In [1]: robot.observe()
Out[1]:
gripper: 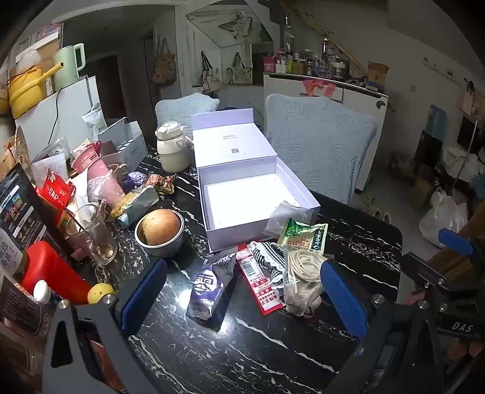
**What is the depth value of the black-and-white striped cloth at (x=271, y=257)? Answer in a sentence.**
I'd say 26.2 centimeters.

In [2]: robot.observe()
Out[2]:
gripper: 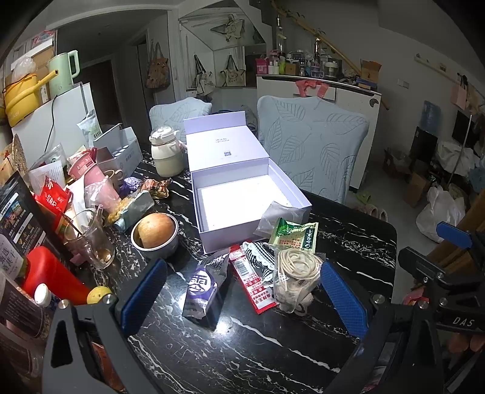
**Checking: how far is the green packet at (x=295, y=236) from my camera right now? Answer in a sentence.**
That's 28.9 centimeters.

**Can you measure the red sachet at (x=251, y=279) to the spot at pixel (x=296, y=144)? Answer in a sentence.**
That's roughly 56.0 centimeters.

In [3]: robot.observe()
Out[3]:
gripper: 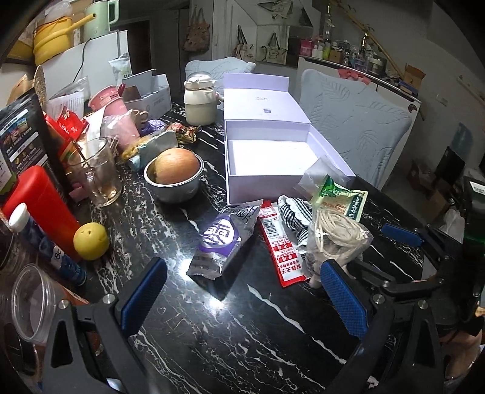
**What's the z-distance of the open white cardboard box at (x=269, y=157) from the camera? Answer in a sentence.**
It's 39.8 centimeters away.

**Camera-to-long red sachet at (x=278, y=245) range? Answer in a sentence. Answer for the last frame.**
That's 24.2 centimeters.

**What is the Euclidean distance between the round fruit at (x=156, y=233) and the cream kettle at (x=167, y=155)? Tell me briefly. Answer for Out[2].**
roughly 30.2 centimeters

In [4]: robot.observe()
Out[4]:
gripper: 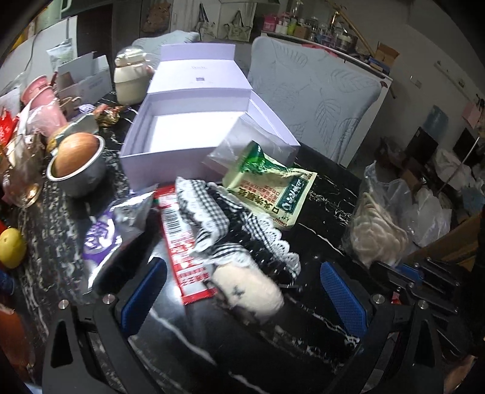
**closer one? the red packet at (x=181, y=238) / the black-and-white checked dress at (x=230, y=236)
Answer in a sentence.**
The black-and-white checked dress is the nearer one.

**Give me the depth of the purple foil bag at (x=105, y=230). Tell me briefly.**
Around 13.6 centimeters.

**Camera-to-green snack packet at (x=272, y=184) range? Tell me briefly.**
Looks like 16.6 centimeters.

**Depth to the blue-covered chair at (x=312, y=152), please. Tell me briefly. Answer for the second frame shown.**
About 65.0 centimeters from the camera.

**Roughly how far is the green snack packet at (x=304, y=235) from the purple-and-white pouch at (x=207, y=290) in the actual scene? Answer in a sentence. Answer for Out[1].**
I get 17.0 centimeters.

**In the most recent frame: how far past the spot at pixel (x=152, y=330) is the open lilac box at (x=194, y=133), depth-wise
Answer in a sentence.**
That's about 18.0 centimeters.

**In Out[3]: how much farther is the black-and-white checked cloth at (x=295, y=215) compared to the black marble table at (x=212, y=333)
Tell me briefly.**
Close to 5.1 centimeters.

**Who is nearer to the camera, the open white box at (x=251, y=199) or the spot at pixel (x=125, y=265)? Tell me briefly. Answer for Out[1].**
the spot at pixel (x=125, y=265)

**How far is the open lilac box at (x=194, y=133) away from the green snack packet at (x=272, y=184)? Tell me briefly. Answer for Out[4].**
About 20.8 centimeters, straight-line.

